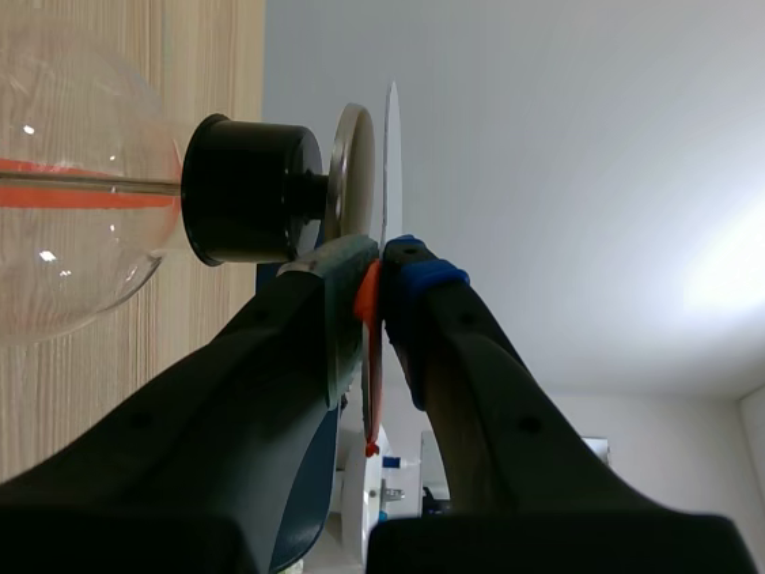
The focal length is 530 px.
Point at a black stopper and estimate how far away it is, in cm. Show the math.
Location: (252, 180)
Edges: (181, 189), (326, 189)
Span in pixels = 326 - 181 = 145 px
True span: about 3.5 cm
Distance from the camera = focal length * true span / span in pixels = 530 * 3.5 / 145 = 12.8 cm
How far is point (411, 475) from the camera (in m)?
2.524
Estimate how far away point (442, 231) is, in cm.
153.2
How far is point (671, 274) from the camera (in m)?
1.736
